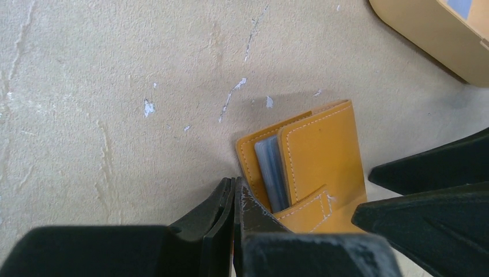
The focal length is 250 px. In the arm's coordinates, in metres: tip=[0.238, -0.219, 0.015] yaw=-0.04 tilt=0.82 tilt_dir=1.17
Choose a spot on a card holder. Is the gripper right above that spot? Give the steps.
Card holder: pixel (316, 135)
Spot straight below the gripper: (232, 180)
Offset right in the picture ≈ 0.039 m
Offset up in the picture ≈ 0.030 m
Picture right, in the arm's axes = (cos(yaw), sin(yaw)) = (cos(-0.04), sin(-0.04)) = (0.999, -0.040)
Picture up, in the arm's axes = (-sin(yaw), cos(yaw)) = (0.040, 0.999)
Move = offset right * picture right + offset up * picture up = 0.039 * (0.999, -0.040) + 0.030 * (0.040, 0.999) = (0.040, 0.028) m
New position = tip + move = (0.238, -0.219) + (0.040, 0.028) = (0.278, -0.191) m
Length of the move = sqrt(0.040^2 + 0.028^2) = 0.049 m
Lined up (within 0.02 m)? 0.049 >= 0.02, so no
